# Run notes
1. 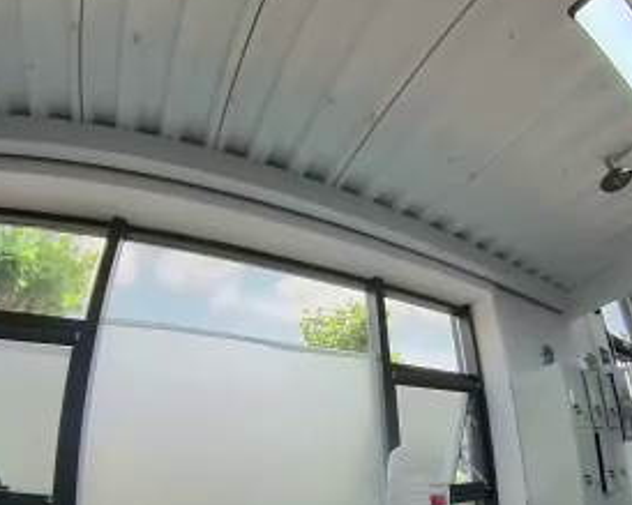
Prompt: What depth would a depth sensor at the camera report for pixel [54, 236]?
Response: About 5.9 feet.

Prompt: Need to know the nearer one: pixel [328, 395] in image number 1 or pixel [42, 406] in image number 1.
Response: Pixel [42, 406] in image number 1.

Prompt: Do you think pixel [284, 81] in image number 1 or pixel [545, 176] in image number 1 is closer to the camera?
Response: Pixel [284, 81] in image number 1.

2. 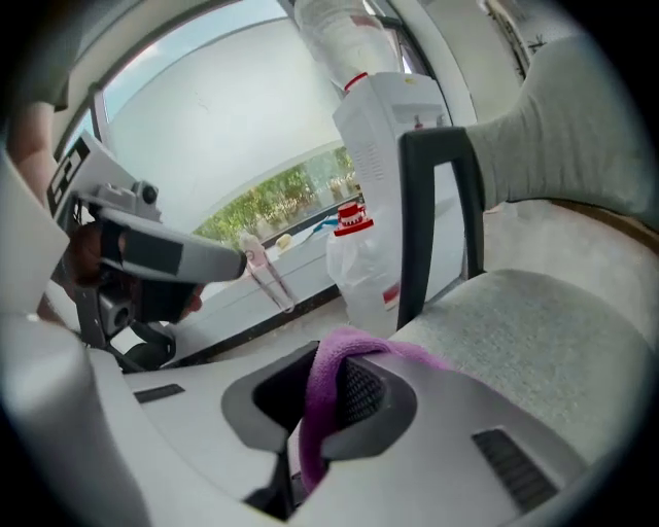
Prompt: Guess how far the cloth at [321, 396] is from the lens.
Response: About 0.3 feet.

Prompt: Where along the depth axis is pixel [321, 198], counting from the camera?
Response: About 3.5 feet.

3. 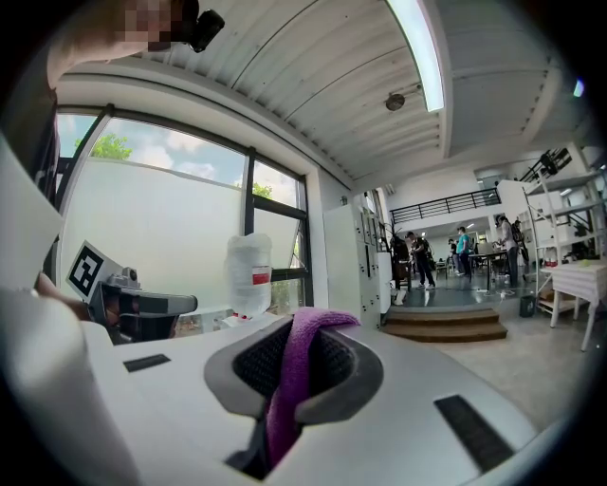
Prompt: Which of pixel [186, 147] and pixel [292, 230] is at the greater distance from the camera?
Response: Pixel [292, 230].

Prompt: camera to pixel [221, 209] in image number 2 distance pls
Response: About 2.9 feet.

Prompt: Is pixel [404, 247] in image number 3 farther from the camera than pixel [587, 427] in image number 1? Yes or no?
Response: Yes.

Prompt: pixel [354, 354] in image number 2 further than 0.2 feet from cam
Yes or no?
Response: Yes.

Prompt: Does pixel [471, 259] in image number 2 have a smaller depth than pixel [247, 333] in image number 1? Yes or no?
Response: Yes.

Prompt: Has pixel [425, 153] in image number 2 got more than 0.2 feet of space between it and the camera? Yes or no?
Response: Yes.

